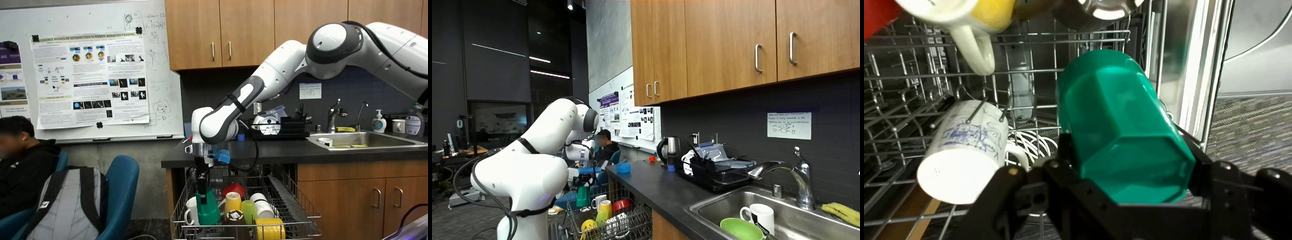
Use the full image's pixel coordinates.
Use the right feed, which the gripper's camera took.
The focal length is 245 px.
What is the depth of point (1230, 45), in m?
1.017
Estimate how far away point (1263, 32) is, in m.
1.013
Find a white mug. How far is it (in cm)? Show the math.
Pixel: (974, 133)
Edges: (917, 181), (1008, 126)
Span in pixels = √((1008 − 917)² + (181 − 126)²) = 106 px
Real span ≈ 11.7 cm
Distance = focal length × real span ÷ span in pixels = 245 × 11.7 ÷ 106 = 27.0 cm
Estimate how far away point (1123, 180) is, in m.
0.135
